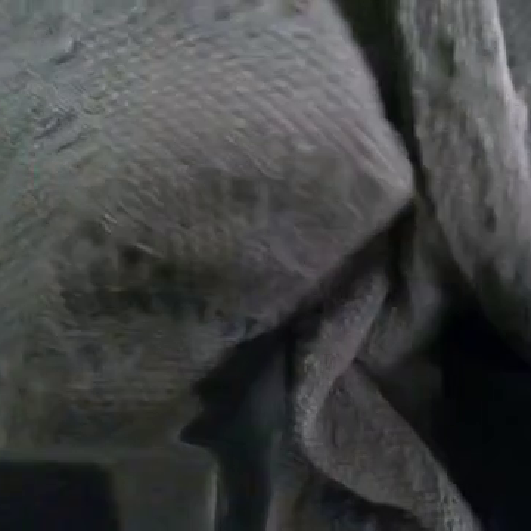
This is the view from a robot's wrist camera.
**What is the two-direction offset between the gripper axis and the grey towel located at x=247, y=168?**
Left by 0.022 m; up by 0.044 m

